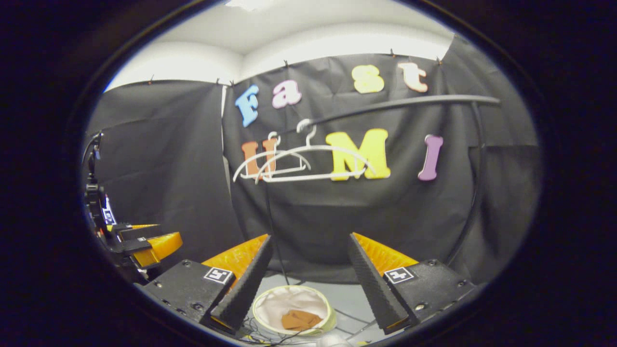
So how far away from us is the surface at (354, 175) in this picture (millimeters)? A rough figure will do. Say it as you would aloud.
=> eight hundred fifty-four millimetres
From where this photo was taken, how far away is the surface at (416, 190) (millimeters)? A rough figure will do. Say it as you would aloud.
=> seven hundred forty millimetres
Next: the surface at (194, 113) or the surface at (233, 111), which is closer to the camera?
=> the surface at (194, 113)
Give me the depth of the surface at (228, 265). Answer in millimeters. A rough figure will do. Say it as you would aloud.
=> eighty-four millimetres
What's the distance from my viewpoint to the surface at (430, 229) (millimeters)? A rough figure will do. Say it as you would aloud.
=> seven hundred thirty-one millimetres
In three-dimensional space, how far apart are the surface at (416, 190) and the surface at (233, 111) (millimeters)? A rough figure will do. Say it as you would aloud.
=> one thousand four hundred ninety-six millimetres
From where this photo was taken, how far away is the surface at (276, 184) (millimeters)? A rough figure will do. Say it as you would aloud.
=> one thousand thirty-one millimetres
